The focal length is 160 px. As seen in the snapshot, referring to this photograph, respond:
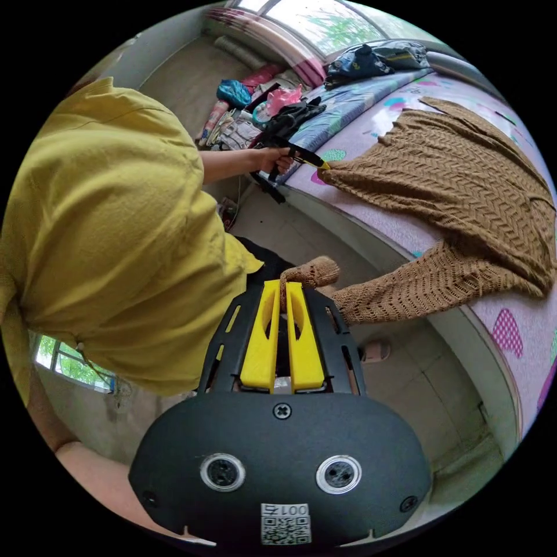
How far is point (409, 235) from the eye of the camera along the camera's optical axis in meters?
0.264

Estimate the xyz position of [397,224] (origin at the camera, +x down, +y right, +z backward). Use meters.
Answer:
(-0.131, 0.258, -0.289)

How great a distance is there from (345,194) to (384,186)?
0.409 ft

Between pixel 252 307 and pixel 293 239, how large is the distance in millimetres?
1431

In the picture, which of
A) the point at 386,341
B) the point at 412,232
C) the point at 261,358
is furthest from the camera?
the point at 386,341

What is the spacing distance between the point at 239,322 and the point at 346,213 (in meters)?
0.431

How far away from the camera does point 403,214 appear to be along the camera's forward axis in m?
0.280

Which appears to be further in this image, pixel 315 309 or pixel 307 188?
pixel 307 188

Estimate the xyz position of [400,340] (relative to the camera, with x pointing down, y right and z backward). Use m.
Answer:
(0.304, 0.652, -0.707)

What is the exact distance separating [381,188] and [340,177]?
12.4 centimetres

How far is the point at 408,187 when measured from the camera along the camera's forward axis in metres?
0.262

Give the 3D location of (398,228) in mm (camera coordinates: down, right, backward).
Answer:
(-119, 258, -285)

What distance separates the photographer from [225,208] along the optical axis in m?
2.590

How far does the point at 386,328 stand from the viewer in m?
0.781

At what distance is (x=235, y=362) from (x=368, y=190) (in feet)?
1.551

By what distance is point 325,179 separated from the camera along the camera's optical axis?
41.7 cm

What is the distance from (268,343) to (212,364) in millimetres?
28

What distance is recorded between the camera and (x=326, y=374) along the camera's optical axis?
2.38 inches

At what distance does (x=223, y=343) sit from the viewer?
0.073 metres

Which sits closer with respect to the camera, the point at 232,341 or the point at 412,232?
the point at 232,341

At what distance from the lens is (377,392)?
2.284 feet

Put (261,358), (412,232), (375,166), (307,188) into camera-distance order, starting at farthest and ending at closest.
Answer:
1. (307,188)
2. (375,166)
3. (412,232)
4. (261,358)

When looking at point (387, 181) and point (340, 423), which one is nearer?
point (340, 423)
